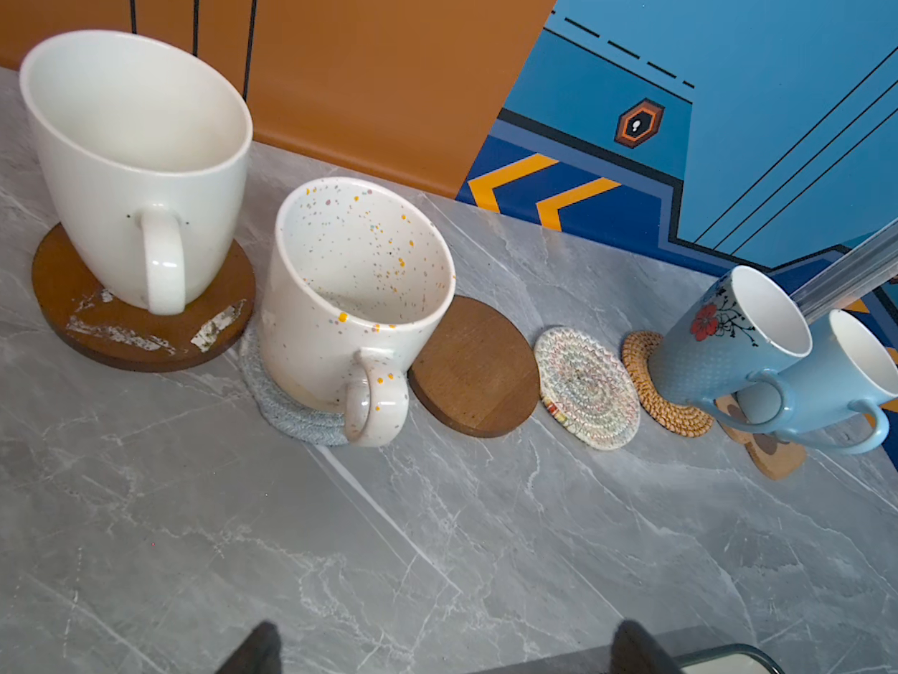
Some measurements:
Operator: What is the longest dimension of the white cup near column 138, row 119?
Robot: My estimate is 12.0 centimetres.
